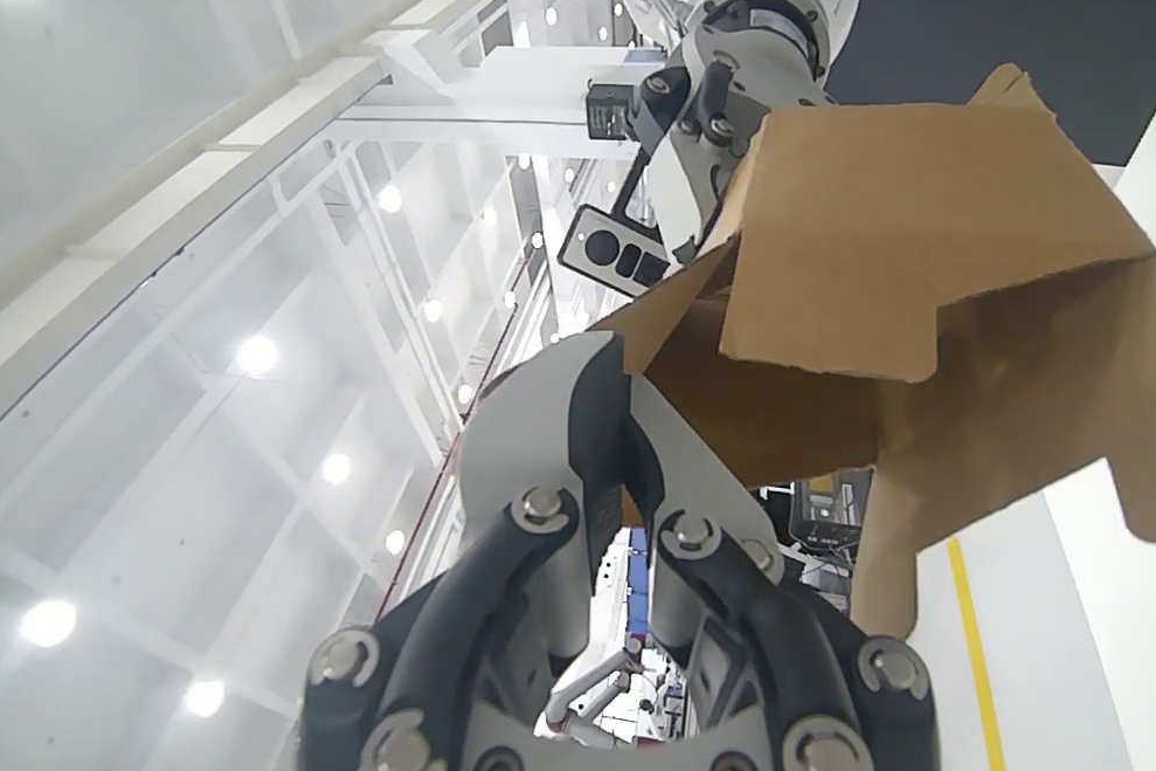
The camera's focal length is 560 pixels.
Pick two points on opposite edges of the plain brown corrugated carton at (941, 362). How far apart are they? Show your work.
Actual span ≈ 9.4 cm
Endpoints: (783, 481), (1132, 220)
Span in pixels = √((1132 − 783)² + (481 − 220)²) = 436 px
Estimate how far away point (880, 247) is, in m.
0.108
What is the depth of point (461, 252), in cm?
881.0
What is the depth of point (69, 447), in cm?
472.1
